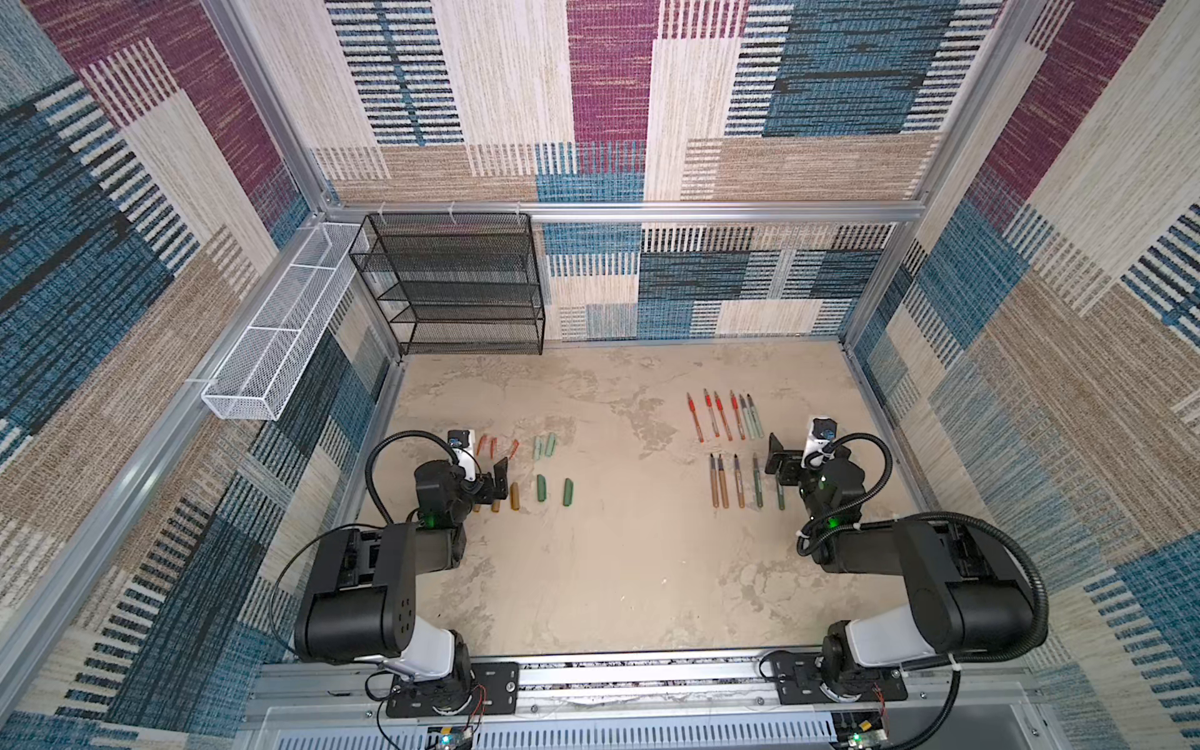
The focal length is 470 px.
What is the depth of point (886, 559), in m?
0.578
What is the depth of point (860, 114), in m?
0.838
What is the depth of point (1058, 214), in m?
0.680
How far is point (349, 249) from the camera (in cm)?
86.8
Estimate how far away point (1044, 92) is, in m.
0.700
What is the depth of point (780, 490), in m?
0.953
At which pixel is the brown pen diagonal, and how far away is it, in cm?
(714, 469), 99.0 cm
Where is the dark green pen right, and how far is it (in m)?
(757, 476), 0.976 m
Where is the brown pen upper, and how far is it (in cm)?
(739, 485), 96.1 cm
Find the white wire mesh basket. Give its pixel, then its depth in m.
(258, 375), 0.720 m
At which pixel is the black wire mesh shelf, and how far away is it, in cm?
(445, 283), 111.1 cm
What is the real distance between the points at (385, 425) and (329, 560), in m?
0.662
